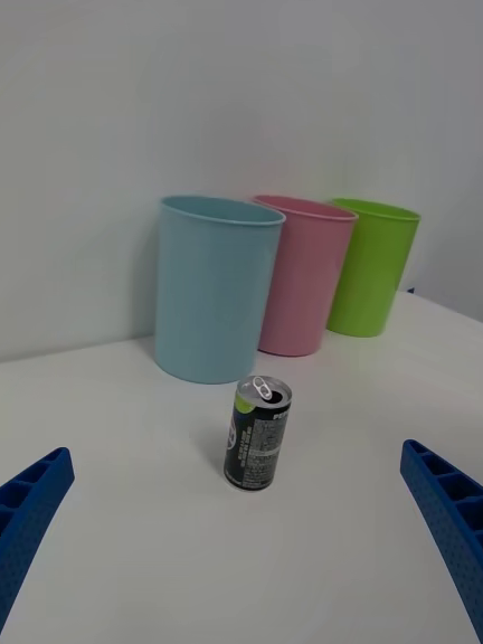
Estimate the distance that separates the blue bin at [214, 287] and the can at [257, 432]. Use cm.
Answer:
Approximately 20.8 cm.
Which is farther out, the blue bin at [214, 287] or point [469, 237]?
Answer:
Point [469, 237].
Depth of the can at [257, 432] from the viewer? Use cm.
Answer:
Approximately 39.7 cm.
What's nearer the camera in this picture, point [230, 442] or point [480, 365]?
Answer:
Point [230, 442].
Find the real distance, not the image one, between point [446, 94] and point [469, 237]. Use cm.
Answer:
Approximately 40.4 cm.
